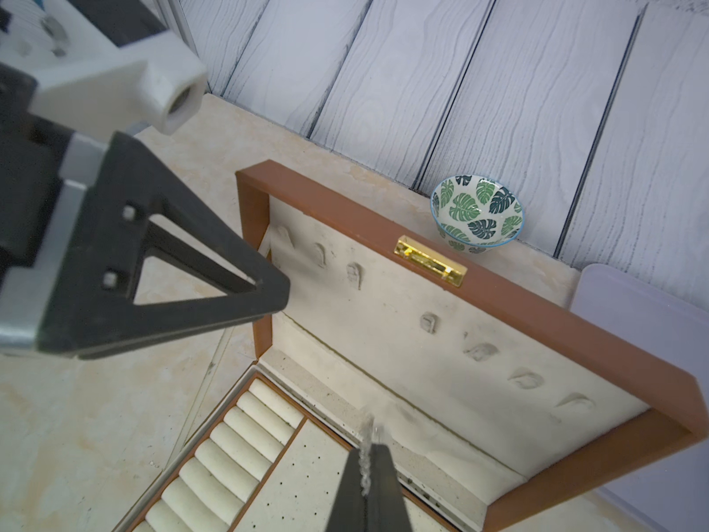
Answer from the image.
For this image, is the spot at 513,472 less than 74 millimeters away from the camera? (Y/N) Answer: N.
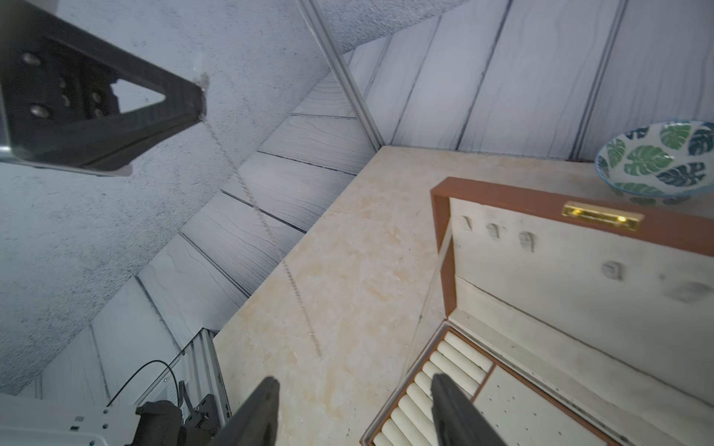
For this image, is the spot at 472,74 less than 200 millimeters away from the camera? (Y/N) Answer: N.
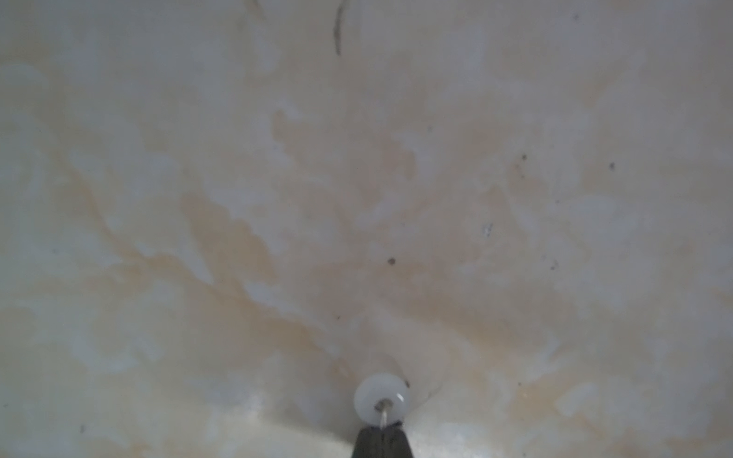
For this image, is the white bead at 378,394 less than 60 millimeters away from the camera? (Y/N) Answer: N.
